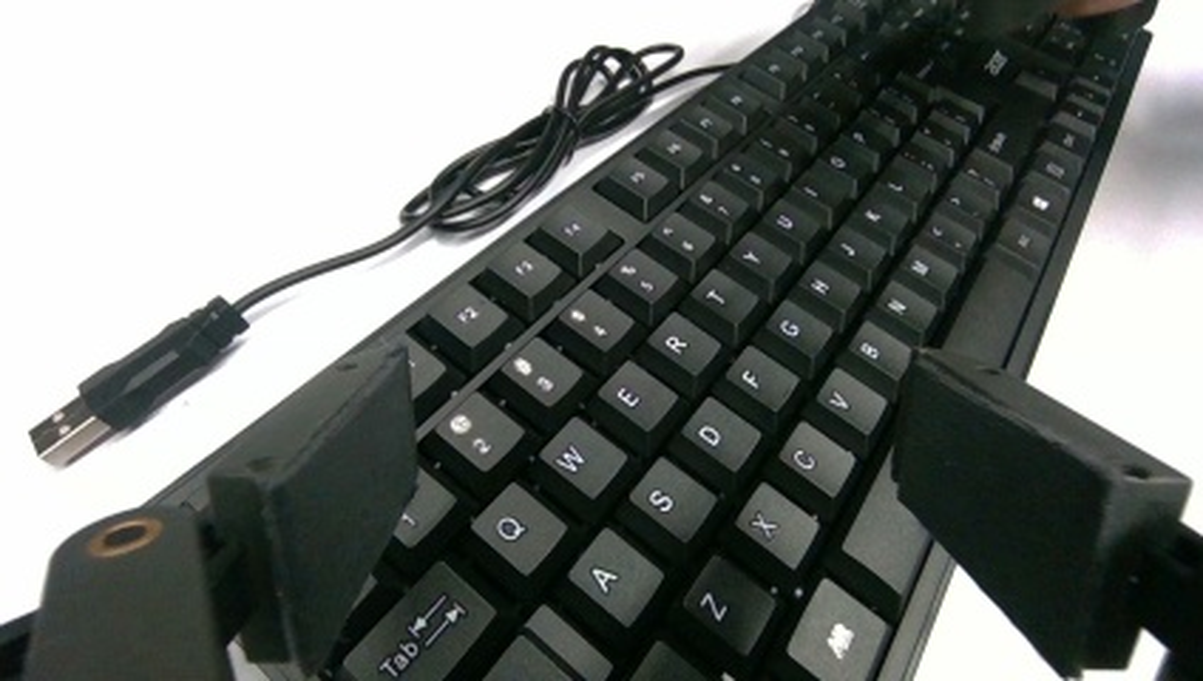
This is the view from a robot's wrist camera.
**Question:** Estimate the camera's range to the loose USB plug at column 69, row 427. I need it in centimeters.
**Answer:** Around 12.8 centimeters.

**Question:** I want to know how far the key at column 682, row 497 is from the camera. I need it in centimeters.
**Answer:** Around 12.3 centimeters.

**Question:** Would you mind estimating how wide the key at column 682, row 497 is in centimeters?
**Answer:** Around 1.4 centimeters.

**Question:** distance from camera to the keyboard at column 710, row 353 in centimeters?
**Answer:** Around 14.4 centimeters.

